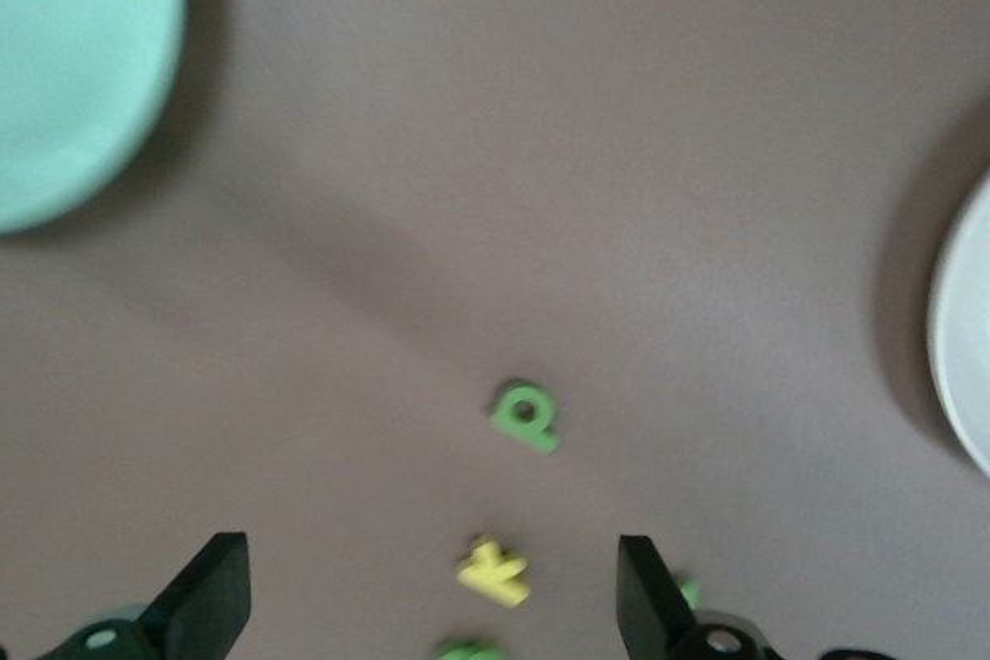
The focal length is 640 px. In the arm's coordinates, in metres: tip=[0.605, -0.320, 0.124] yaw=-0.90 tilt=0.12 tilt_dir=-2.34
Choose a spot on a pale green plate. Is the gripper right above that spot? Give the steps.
Pale green plate: at (62, 22)
Where the gripper would land: (445, 407)
Offset right in the picture ≈ -0.146 m
Offset up in the picture ≈ 0.167 m
Picture right, in the arm's axes = (cos(yaw), sin(yaw)) = (cos(-0.90), sin(-0.90)) = (0.622, -0.783)
Picture up, in the arm's axes = (-sin(yaw), cos(yaw)) = (0.783, 0.622)
Move = offset right * picture right + offset up * picture up = -0.146 * (0.622, -0.783) + 0.167 * (0.783, 0.622) = (0.040, 0.218) m
Goal = tip + move = (0.605, -0.320) + (0.040, 0.218) = (0.645, -0.102) m
Length of the move = sqrt(0.040^2 + 0.218^2) = 0.222 m
Lined up (within 0.02 m)? 0.222 >= 0.02, so no
